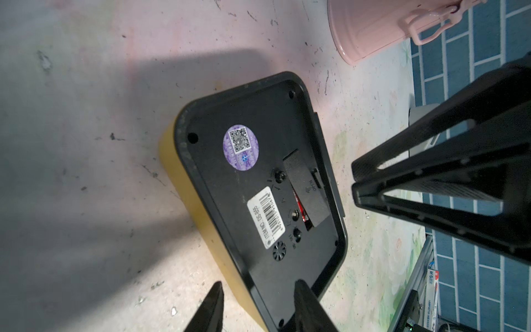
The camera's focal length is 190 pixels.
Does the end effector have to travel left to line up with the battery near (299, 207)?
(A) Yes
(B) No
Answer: (B)
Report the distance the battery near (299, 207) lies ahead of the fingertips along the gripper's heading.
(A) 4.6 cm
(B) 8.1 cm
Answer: (A)
